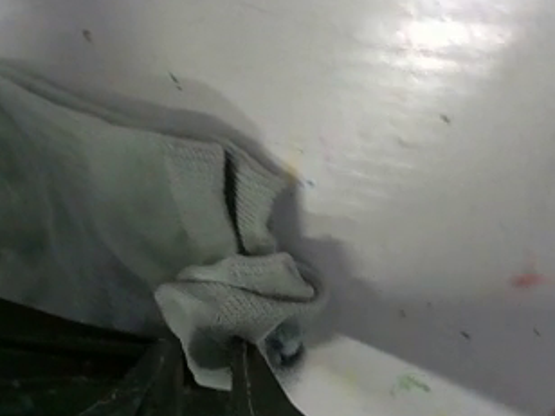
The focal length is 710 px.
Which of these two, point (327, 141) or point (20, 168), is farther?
point (20, 168)

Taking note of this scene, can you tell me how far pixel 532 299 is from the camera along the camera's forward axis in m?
0.122

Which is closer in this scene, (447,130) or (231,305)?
(447,130)

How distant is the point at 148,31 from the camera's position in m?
0.145

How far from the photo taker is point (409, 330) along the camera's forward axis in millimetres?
141

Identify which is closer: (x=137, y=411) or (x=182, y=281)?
(x=137, y=411)

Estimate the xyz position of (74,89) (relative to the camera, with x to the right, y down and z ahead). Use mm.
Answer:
(-49, -28, 169)

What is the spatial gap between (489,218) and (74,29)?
98mm

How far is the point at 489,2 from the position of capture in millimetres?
104

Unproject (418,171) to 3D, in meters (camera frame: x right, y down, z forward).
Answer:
(0.024, -0.006, 0.123)

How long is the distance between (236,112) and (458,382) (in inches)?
2.71

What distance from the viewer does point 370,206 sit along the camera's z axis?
13.3 centimetres

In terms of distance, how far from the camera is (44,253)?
0.194m

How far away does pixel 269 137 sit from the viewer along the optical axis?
0.140m

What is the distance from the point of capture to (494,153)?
113 millimetres

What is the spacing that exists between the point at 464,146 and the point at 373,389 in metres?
0.064

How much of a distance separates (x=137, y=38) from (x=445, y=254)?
76 millimetres

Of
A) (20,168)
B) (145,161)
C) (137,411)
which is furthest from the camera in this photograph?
(20,168)

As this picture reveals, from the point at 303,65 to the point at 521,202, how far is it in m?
0.043

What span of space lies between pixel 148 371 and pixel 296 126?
0.052 meters

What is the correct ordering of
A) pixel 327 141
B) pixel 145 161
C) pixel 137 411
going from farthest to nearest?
1. pixel 145 161
2. pixel 327 141
3. pixel 137 411

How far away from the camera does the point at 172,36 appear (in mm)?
142

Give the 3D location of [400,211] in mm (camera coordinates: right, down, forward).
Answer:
(22, 1, 129)
